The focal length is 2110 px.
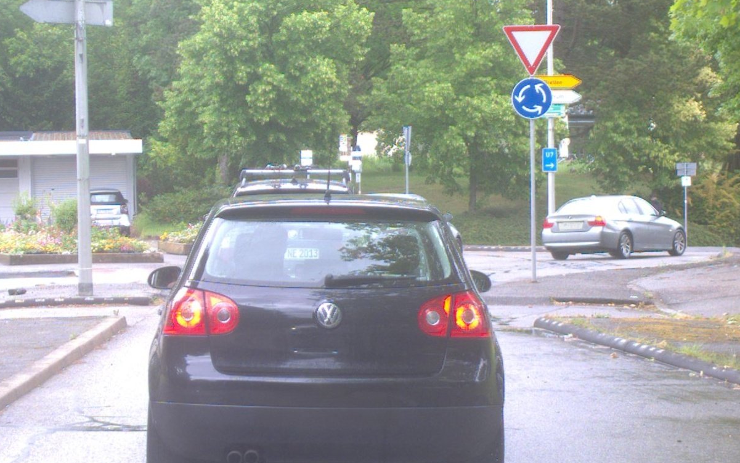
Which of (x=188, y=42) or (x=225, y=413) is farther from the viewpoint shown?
(x=188, y=42)

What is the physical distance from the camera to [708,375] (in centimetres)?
1770

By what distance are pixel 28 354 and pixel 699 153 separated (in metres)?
57.3

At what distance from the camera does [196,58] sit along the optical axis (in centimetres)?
7731

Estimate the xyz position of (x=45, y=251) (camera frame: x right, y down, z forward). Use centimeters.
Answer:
(-630, 38, 4083)

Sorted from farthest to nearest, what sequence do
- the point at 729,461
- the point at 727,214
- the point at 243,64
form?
the point at 727,214
the point at 243,64
the point at 729,461

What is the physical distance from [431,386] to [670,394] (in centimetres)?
694

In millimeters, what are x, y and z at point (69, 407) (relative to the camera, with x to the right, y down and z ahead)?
(-2036, 1191, 14287)

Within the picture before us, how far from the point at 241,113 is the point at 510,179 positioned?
1039 centimetres

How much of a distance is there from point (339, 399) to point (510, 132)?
194ft

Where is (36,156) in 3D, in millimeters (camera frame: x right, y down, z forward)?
(-11766, -2638, 73980)

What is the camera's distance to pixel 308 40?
64783mm

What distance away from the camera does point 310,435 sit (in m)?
9.45

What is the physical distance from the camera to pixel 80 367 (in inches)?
681

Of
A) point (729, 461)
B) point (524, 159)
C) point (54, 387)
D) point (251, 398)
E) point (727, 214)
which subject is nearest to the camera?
point (251, 398)

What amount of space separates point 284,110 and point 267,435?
5485cm

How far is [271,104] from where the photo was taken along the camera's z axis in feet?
211

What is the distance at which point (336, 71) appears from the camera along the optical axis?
6421 cm

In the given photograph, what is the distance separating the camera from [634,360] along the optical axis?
19185 millimetres

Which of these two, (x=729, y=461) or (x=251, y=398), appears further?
(x=729, y=461)

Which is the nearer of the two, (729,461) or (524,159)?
(729,461)

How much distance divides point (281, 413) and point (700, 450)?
13.2ft

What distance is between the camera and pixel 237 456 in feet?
31.2
